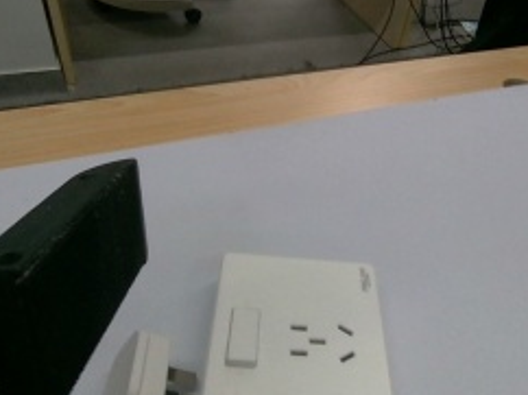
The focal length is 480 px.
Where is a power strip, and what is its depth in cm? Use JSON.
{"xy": [297, 352], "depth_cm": 22.3}
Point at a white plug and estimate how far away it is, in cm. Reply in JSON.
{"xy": [151, 387], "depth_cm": 19.6}
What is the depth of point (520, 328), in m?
0.28
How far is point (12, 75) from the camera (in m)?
1.32
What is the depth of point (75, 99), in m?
1.35
